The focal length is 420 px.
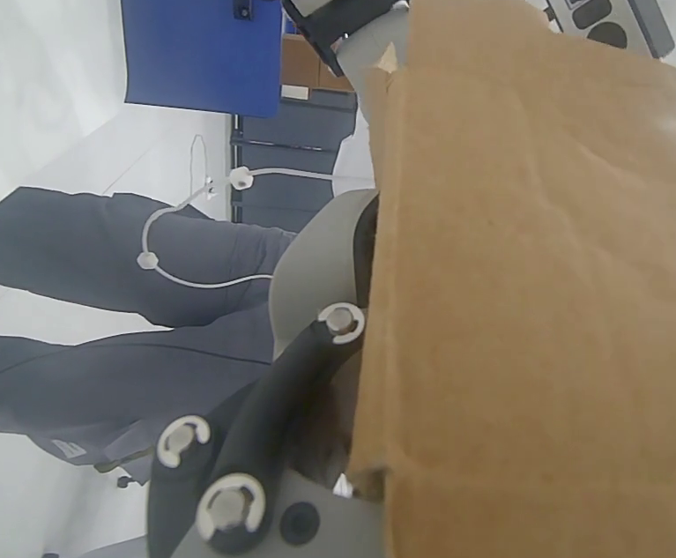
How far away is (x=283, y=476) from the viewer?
69 millimetres

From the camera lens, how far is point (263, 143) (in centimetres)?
472.1

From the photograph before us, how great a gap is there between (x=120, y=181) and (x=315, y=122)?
2.732 m

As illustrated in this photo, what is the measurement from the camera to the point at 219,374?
655 mm

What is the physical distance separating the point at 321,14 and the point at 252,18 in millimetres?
483

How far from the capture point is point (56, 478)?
70.62 inches

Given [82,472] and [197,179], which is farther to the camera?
[197,179]

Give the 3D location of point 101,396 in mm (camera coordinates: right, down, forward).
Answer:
(-335, 166, 659)

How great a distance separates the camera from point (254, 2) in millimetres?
547

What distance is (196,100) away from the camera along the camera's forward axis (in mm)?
608

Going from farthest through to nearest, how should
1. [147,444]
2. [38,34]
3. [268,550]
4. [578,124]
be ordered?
[147,444] → [38,34] → [578,124] → [268,550]

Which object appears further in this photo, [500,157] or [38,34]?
[38,34]

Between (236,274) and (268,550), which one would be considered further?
(236,274)

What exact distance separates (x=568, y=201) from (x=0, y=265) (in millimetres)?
957

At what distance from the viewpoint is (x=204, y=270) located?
2.465 ft

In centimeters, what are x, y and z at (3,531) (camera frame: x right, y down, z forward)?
(-105.3, 79.2, 146.5)

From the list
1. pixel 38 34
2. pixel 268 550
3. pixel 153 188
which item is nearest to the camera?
pixel 268 550

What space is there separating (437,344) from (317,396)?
2.8 centimetres

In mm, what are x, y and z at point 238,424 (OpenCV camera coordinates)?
(-16, 24, 75)

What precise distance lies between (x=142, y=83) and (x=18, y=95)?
0.263 meters

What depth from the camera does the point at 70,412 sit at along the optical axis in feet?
2.194

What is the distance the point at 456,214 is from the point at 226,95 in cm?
62.7

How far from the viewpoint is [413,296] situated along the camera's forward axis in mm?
67
